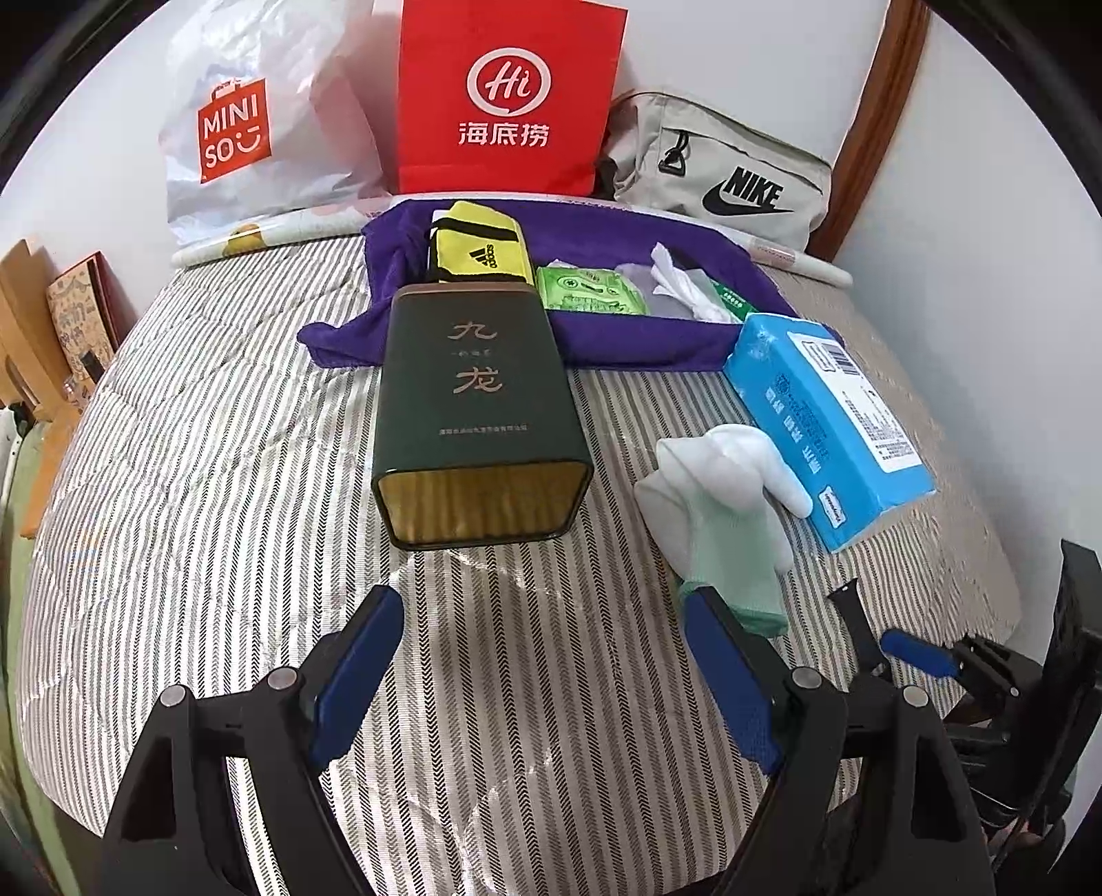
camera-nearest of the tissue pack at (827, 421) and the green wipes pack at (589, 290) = tissue pack
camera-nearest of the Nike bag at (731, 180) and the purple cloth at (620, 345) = purple cloth
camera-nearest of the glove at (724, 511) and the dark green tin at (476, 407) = dark green tin
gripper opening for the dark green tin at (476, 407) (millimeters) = 76
